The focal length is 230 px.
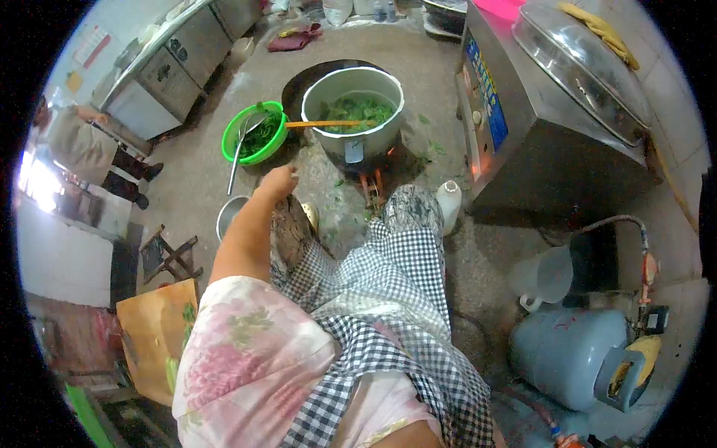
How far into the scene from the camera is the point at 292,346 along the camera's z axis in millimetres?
172

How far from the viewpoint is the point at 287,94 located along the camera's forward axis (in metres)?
0.93

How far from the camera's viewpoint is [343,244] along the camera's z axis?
95.8cm

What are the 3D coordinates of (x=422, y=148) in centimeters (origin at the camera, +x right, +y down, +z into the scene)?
(26.1, -36.3, 102.4)

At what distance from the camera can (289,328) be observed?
0.19 metres

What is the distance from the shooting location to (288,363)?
0.500ft

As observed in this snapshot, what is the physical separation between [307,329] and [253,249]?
163 millimetres

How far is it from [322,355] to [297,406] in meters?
0.07

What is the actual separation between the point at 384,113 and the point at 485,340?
1.00 m

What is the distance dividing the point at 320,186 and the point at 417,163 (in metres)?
0.47

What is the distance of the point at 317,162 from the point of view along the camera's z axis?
1.09 meters

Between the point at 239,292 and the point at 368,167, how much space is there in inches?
30.67

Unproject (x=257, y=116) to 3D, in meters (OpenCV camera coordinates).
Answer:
(-0.550, -0.547, 0.962)

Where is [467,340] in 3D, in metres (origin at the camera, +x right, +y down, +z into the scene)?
(0.412, 0.472, 0.793)

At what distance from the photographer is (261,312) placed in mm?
194

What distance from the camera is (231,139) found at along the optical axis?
951mm

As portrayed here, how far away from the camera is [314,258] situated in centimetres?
51.3
